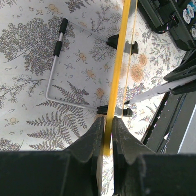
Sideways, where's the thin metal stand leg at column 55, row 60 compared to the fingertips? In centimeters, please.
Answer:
Taken left-right from the claw, the thin metal stand leg at column 55, row 60 is located 9.7 cm left.
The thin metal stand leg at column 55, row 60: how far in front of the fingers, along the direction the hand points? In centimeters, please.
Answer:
Along where the gripper points, the separation between its tips and the thin metal stand leg at column 55, row 60 is 16.4 cm.
